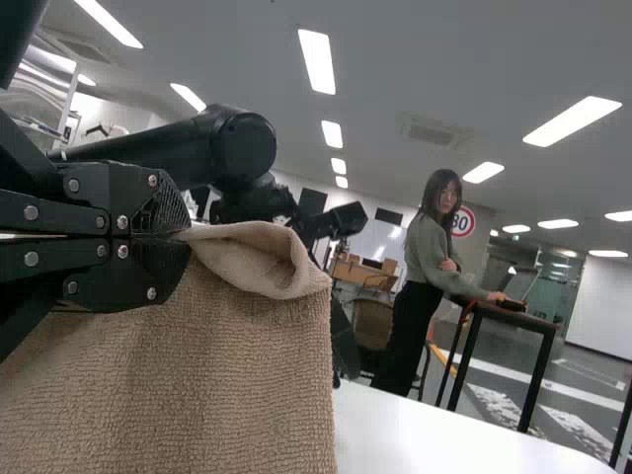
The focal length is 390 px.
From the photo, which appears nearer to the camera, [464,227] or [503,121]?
[503,121]

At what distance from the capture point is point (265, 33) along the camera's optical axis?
3.586 metres

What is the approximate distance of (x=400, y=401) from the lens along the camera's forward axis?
2.115 feet

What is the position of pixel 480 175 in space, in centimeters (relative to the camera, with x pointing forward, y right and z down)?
(585.0, 241.1, -89.9)

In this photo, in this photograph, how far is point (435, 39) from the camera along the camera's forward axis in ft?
9.892

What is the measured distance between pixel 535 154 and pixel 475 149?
690 millimetres

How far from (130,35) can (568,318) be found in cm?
893.9

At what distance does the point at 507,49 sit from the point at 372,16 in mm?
1044

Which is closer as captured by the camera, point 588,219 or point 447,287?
point 447,287

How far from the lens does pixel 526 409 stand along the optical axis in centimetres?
166.7

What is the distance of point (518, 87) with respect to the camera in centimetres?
334.3

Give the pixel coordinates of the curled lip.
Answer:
(266,263)

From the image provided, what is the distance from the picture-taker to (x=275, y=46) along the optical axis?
3.778m

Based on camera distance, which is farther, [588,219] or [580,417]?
[588,219]

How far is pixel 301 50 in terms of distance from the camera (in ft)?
12.237

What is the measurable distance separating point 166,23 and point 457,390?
4169 mm

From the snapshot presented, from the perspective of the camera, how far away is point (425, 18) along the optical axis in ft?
9.233

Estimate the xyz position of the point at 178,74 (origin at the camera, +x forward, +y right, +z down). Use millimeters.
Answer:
(5122, -1883, -2128)
